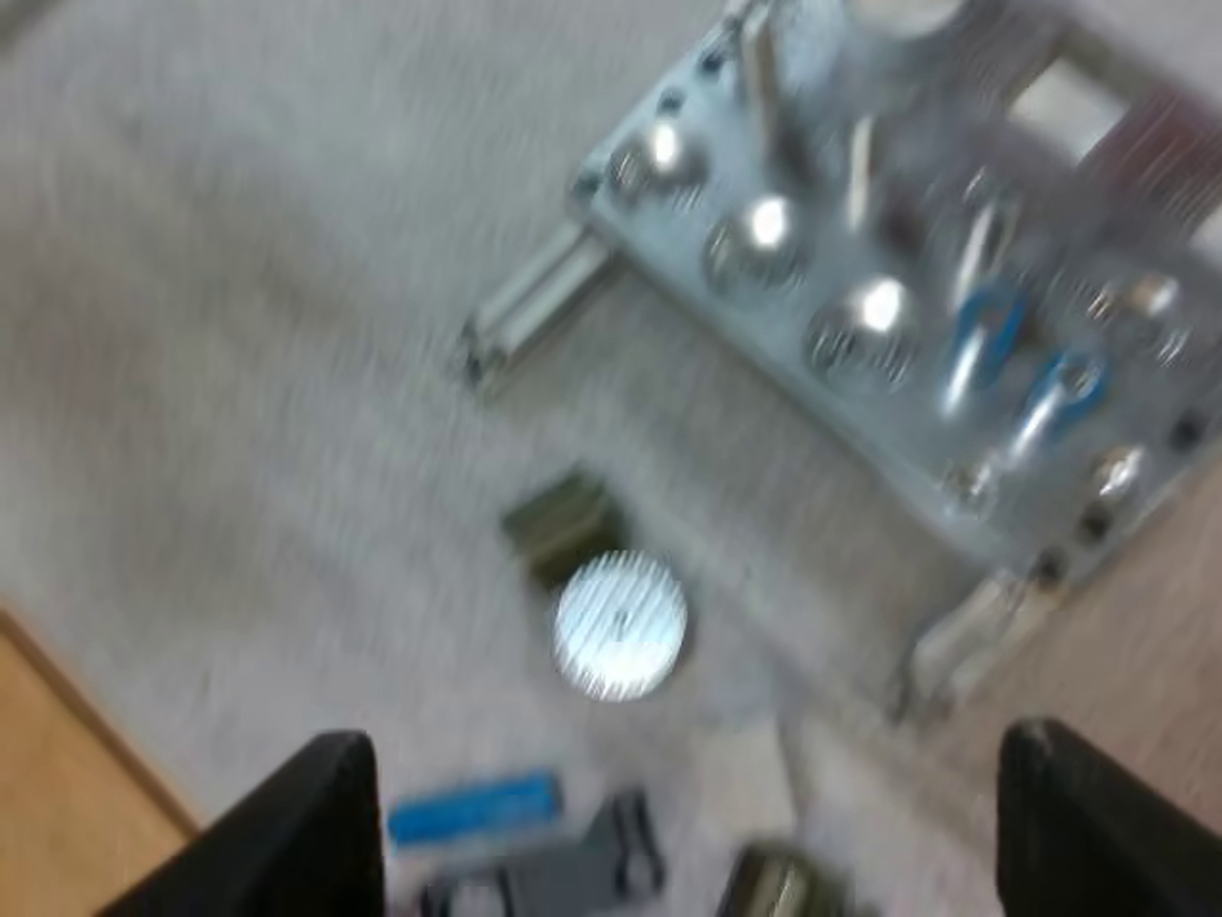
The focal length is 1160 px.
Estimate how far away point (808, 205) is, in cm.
42.5
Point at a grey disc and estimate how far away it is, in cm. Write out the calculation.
Pixel: (621, 623)
Edges: (552, 626), (688, 626)
Size in the image = 688 - 552 = 136 px
Actual size: about 5.1 cm
Depth = focal length * actual size / size in the image = 1160 * 5.1 / 136 = 43.5 cm
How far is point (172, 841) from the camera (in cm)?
47.1
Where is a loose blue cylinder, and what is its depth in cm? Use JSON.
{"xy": [474, 809], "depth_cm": 44.4}
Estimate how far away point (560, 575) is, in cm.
44.2
